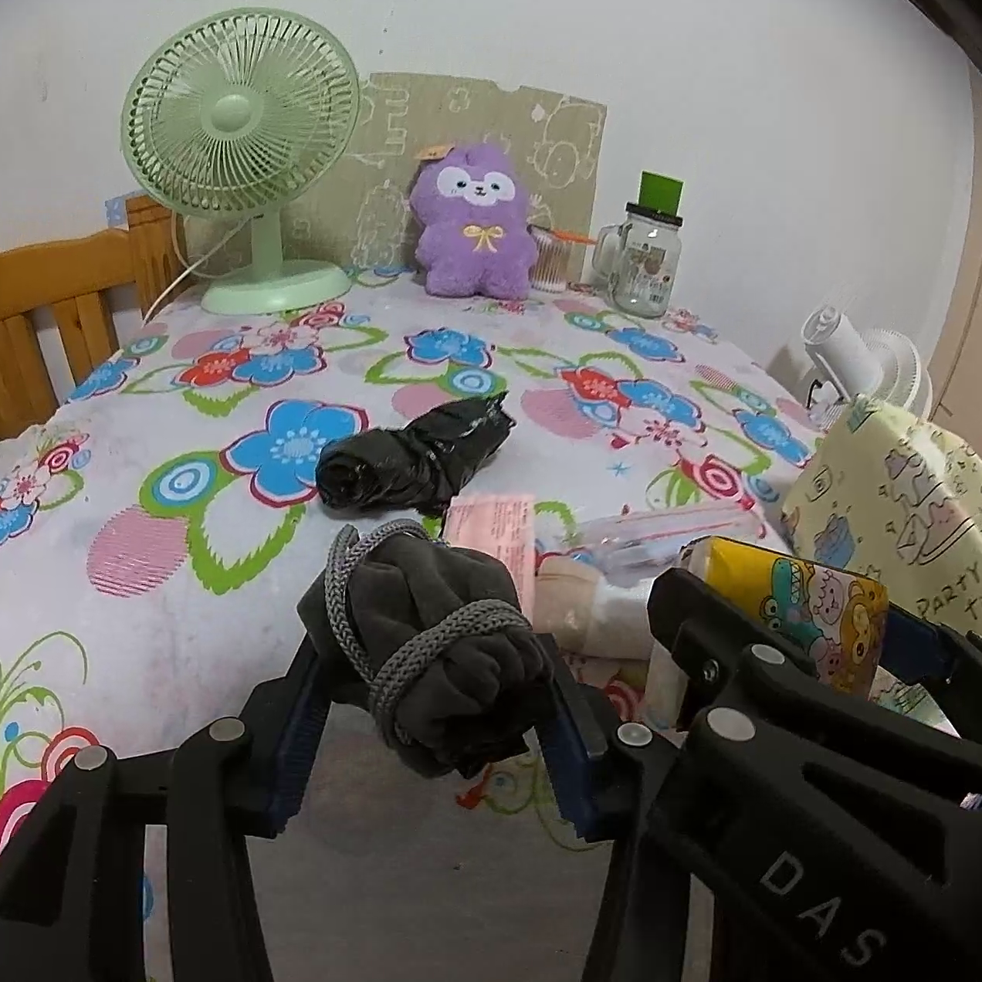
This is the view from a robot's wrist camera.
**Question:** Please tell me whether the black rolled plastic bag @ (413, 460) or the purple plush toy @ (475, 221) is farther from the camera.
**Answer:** Ranking the black rolled plastic bag @ (413, 460) and the purple plush toy @ (475, 221) by depth, the farther comes out as the purple plush toy.

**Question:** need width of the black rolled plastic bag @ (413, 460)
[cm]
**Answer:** The span of the black rolled plastic bag @ (413, 460) from edge to edge is 4.6 cm.

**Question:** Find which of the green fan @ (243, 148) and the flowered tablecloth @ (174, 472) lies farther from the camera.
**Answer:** Seen from the camera, of the green fan @ (243, 148) and the flowered tablecloth @ (174, 472) the further one is the green fan.

